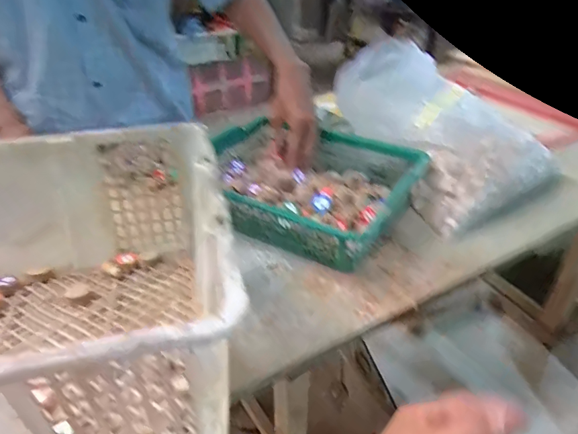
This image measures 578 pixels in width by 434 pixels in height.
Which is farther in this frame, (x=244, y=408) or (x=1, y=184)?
(x=244, y=408)

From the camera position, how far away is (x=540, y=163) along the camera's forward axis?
66.8 cm

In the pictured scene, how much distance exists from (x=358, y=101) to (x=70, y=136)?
0.458 meters

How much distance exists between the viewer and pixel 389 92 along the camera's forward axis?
2.465 feet

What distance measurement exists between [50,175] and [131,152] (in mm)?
90

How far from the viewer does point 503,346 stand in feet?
3.419

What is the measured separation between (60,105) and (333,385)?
964 millimetres

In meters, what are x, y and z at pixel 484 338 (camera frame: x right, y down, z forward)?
(0.455, 0.282, 1.083)

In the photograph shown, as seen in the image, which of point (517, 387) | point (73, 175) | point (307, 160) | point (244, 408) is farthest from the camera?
point (244, 408)

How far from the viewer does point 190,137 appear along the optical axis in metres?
0.526

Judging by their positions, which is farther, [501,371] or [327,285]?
[501,371]

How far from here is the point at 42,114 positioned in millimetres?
756

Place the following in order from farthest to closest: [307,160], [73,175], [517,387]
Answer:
[517,387]
[307,160]
[73,175]

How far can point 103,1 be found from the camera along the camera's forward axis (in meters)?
0.746

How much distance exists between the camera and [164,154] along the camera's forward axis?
545 mm

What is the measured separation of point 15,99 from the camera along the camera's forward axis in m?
0.736

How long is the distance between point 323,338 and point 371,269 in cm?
12.8

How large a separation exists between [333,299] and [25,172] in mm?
364

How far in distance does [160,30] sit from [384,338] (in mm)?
825

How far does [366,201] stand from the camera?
0.604 meters

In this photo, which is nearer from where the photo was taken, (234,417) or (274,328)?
(274,328)

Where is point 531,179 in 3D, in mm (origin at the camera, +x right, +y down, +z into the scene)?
(341, -53, 653)

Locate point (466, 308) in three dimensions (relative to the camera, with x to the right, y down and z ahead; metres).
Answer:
(0.434, 0.222, 1.135)
